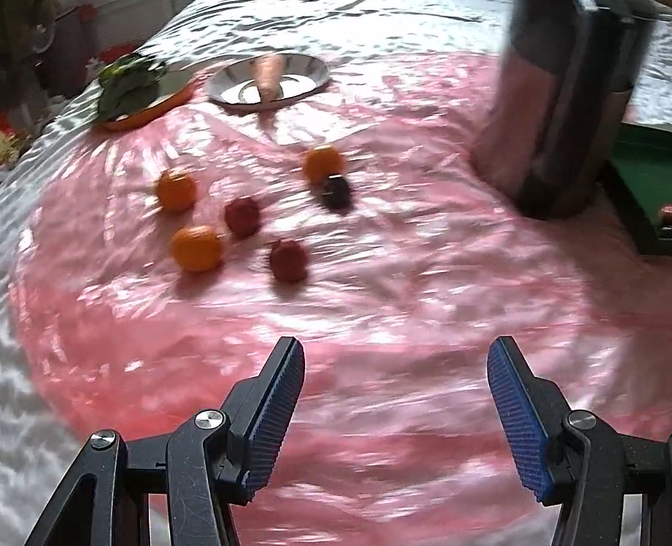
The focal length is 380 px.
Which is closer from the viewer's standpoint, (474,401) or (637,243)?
(474,401)

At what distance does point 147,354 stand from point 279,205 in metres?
0.17

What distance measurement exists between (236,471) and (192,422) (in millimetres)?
17

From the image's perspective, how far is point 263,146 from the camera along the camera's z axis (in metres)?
0.40

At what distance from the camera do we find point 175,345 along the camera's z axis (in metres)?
0.24

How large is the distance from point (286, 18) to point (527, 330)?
88.5 centimetres

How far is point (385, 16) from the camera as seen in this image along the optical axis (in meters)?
0.75

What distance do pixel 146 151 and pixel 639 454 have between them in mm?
488

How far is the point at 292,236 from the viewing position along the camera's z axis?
0.32m

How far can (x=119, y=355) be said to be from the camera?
243 millimetres

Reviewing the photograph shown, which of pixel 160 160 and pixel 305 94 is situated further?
pixel 305 94

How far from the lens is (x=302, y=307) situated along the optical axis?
26.3cm

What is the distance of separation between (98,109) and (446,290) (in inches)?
23.27

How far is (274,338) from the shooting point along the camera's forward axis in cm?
24.2

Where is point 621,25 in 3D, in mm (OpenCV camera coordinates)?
(159, -142, 138)

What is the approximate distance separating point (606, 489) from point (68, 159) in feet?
1.98

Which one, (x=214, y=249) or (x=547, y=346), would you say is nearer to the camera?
(x=547, y=346)

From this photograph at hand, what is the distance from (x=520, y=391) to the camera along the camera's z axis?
8.5cm

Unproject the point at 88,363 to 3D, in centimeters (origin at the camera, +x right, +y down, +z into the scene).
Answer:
(-18.8, 6.9, 23.8)

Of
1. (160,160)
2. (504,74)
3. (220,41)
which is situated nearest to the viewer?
(504,74)

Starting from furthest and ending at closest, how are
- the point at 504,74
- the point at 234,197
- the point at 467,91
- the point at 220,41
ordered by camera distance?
1. the point at 220,41
2. the point at 467,91
3. the point at 234,197
4. the point at 504,74

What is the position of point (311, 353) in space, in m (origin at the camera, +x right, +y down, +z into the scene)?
(-0.016, 0.050, 0.232)

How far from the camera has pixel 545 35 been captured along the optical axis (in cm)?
21.4
